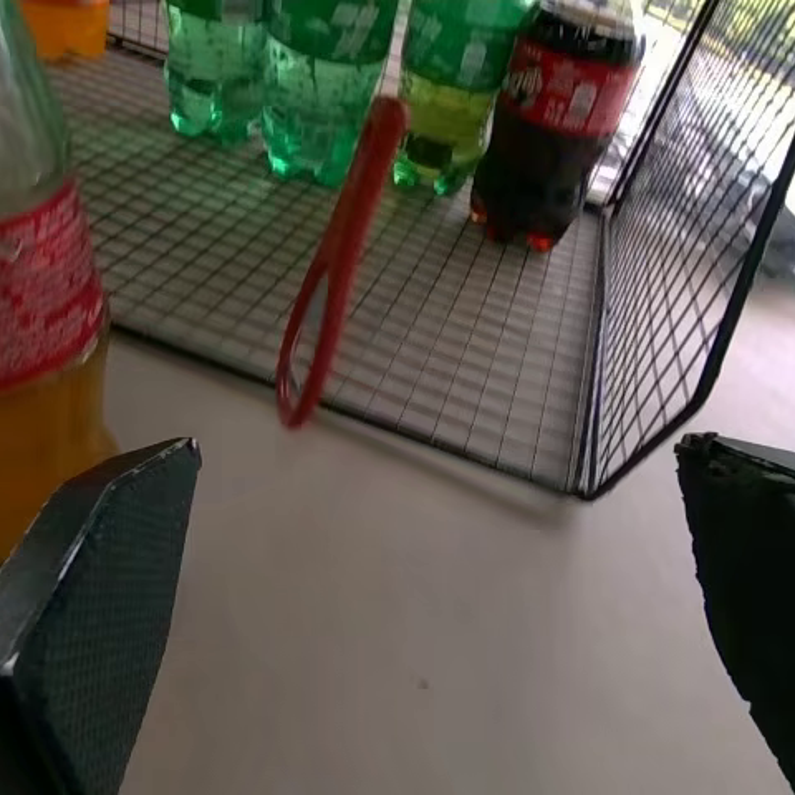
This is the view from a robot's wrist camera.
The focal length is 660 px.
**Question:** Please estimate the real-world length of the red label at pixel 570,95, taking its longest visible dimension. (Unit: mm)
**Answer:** My estimate is 57 mm.

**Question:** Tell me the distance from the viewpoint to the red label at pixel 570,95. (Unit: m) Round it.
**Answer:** 0.30 m from the camera.

